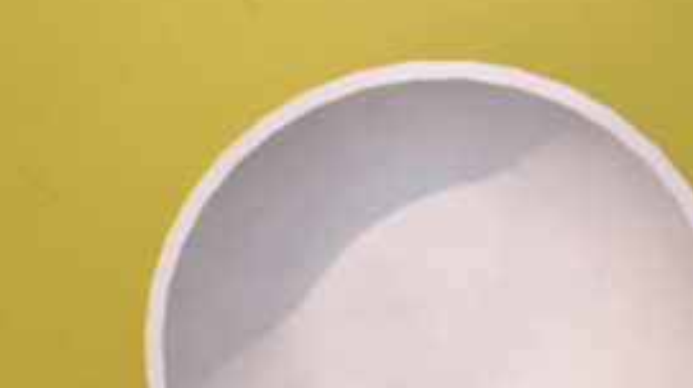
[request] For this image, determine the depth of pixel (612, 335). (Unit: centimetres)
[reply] 17.4 centimetres.
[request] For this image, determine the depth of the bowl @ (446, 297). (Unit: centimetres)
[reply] 18.0 centimetres.
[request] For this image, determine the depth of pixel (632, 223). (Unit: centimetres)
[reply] 16.1 centimetres.
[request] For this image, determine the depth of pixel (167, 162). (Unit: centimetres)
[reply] 18.2 centimetres.
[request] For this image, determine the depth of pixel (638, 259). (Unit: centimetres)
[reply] 16.4 centimetres.
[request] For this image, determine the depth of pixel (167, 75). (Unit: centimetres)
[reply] 17.7 centimetres.
